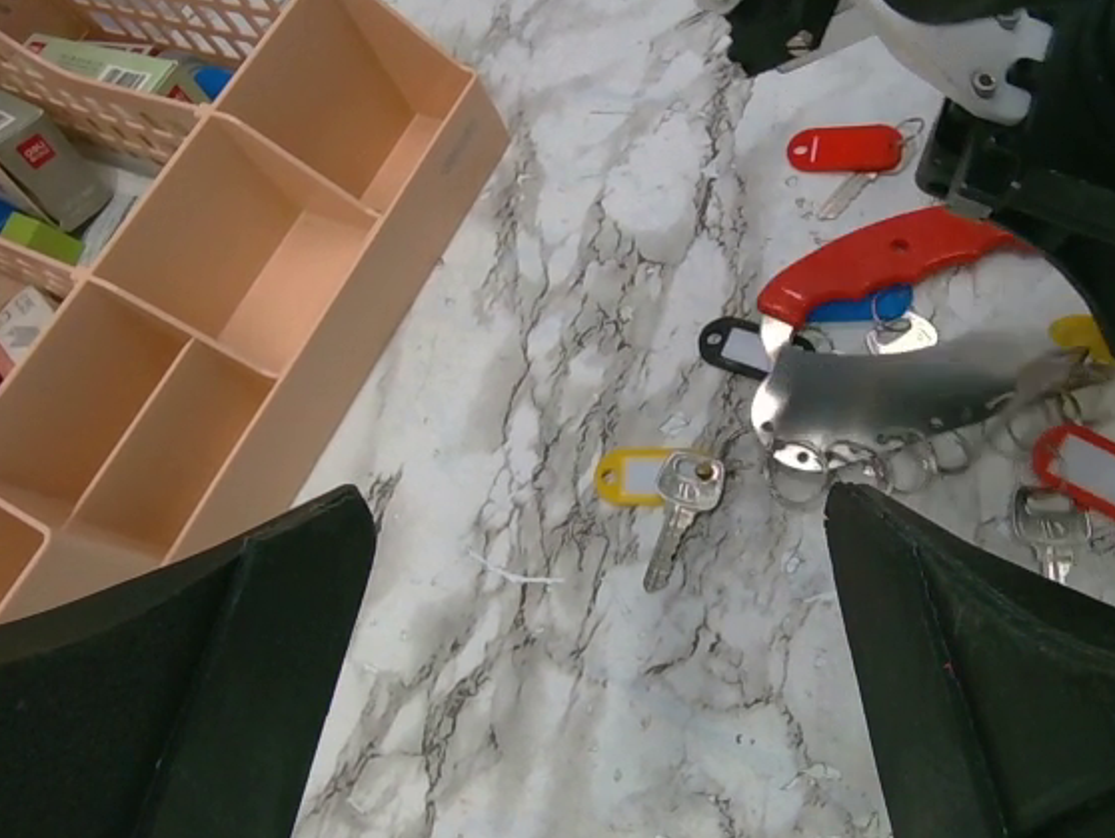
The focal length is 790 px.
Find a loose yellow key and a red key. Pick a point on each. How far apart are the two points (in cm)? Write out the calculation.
Loose yellow key: at (664, 489), depth ≈ 29.6 cm
Red key: at (846, 149), depth ≈ 33.2 cm
Offset in the image plane ≈ 16.1 cm
Depth offset = 33.2 − 29.6 = 3.6 cm
Total distance = √(offset in the image plane² + depth offset²) = √(16.1² + 3.6²) = 16.5 cm
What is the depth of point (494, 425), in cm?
32.4
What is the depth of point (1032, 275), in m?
0.296
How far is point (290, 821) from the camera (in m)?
0.114
